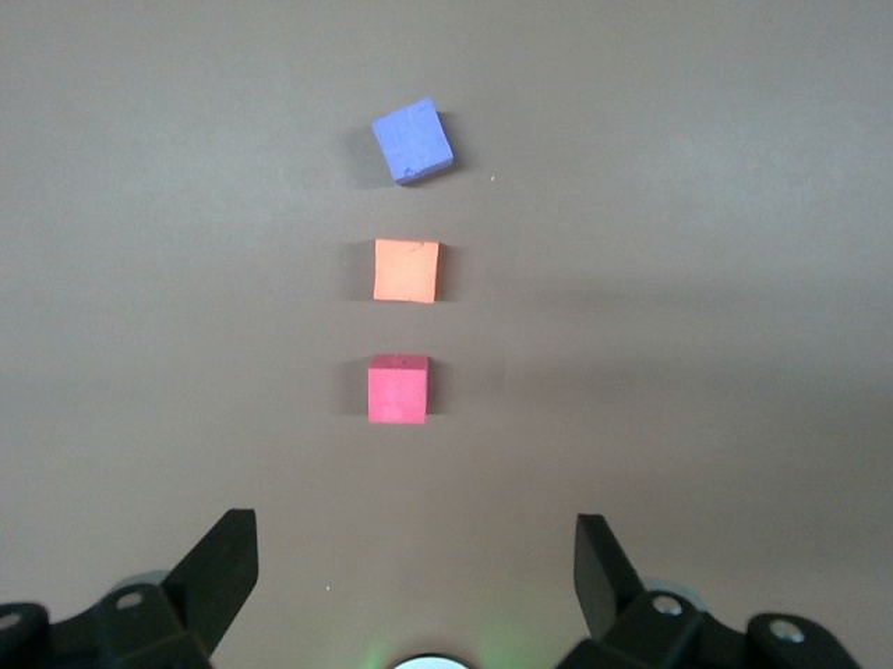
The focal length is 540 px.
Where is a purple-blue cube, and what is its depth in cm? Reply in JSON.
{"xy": [410, 135], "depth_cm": 50.8}
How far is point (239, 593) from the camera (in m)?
0.14
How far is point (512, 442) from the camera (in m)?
0.64
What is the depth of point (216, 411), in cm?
62.2
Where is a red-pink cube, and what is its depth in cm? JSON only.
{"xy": [398, 377], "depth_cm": 55.8}
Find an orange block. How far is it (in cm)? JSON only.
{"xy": [405, 264], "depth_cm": 54.3}
